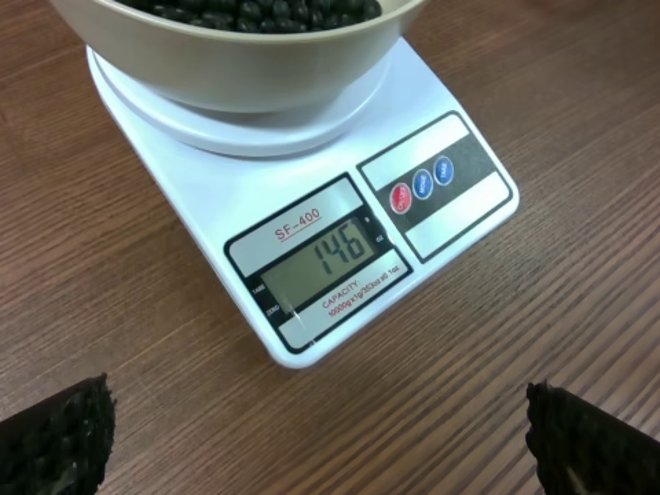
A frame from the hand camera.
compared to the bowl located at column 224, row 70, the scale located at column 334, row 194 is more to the right in this shot.
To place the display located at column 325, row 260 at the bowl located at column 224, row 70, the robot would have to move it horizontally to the left in the image.
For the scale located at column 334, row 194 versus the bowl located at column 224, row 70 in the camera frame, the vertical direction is down.
